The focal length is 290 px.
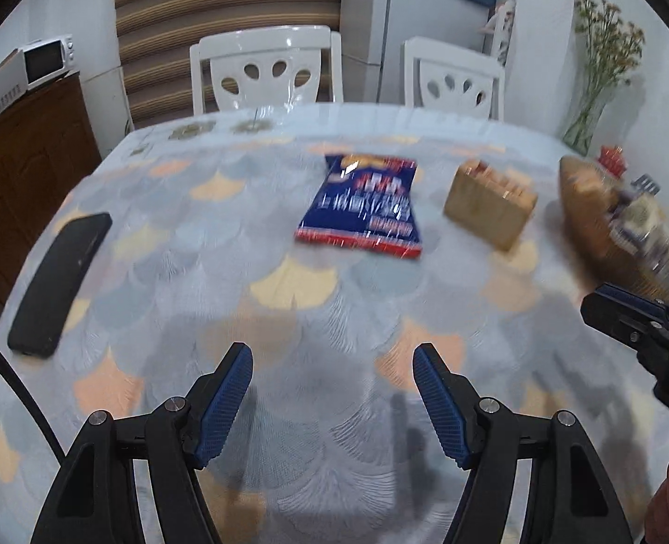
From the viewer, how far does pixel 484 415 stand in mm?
68

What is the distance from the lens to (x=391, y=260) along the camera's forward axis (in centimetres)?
18.8

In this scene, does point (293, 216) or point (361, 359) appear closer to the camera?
point (361, 359)

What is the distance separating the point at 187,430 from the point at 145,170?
31.6 centimetres

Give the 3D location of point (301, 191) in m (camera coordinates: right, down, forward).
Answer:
(-0.028, -0.068, 0.237)

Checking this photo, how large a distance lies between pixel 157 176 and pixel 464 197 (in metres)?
0.301

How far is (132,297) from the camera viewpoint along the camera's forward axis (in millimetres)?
154

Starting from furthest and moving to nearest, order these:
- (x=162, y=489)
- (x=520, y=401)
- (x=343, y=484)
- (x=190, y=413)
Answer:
(x=520, y=401)
(x=343, y=484)
(x=190, y=413)
(x=162, y=489)

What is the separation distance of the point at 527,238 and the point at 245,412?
258mm

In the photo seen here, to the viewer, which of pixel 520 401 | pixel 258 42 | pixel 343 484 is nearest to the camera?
pixel 343 484

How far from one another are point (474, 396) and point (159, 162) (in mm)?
369

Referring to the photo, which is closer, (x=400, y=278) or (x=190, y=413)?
(x=190, y=413)

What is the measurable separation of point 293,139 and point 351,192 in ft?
0.560

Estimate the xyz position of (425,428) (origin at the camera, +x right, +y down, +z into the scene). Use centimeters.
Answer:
(4.3, 7.3, 11.6)

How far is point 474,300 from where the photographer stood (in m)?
0.169

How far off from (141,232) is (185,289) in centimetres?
8.6

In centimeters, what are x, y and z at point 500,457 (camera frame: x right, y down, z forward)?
(4.2, 4.6, 5.2)

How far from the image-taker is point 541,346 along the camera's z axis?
0.145 metres

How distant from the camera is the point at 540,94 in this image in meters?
0.559

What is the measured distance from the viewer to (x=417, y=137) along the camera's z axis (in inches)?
13.99

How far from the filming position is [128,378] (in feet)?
0.388

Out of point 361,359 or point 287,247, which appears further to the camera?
point 287,247

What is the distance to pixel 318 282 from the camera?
17.2cm
